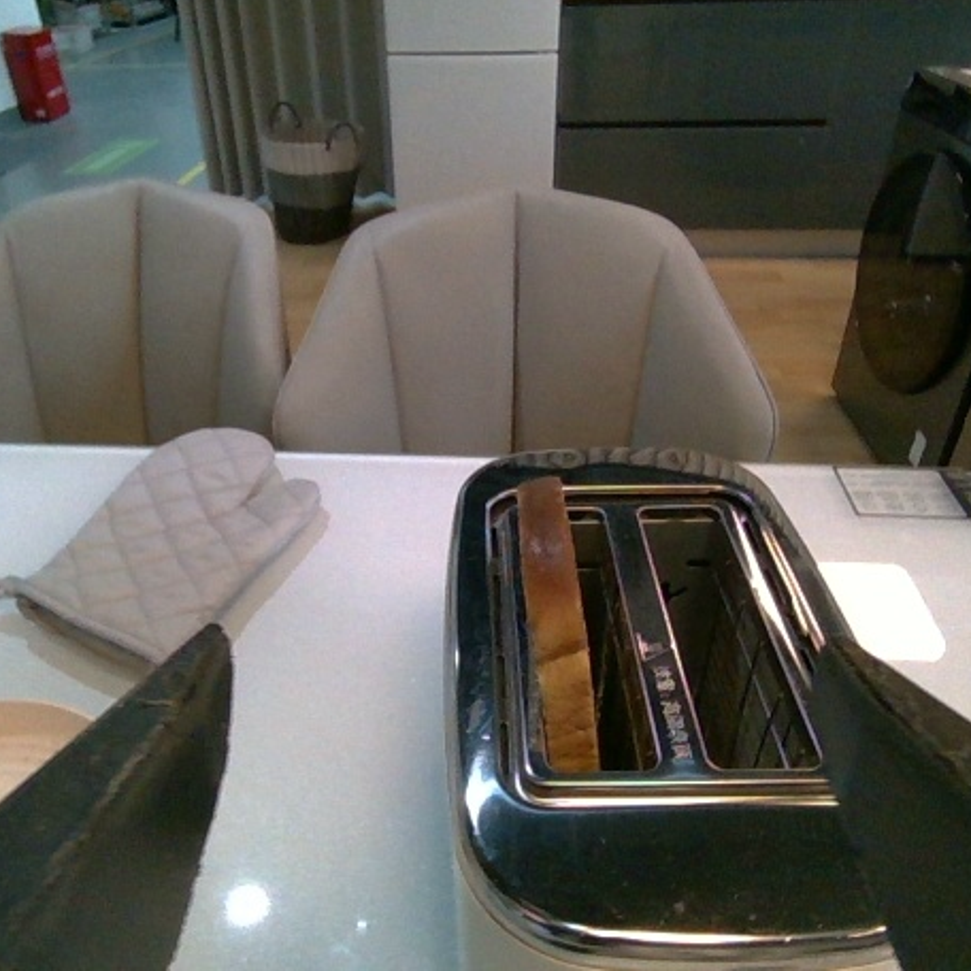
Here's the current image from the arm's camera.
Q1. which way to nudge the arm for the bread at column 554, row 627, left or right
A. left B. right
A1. B. right

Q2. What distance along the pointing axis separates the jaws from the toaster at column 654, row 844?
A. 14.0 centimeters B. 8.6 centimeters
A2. B. 8.6 centimeters

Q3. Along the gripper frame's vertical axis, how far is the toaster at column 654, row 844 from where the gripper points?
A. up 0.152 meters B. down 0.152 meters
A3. B. down 0.152 meters

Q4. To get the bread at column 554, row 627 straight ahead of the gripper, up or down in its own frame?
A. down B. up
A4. A. down

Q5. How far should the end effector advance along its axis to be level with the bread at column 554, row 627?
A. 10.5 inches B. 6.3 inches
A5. B. 6.3 inches

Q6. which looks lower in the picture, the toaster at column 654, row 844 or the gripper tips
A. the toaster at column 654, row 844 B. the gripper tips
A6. A. the toaster at column 654, row 844

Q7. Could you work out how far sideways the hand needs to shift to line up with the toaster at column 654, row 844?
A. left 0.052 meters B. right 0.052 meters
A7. B. right 0.052 meters

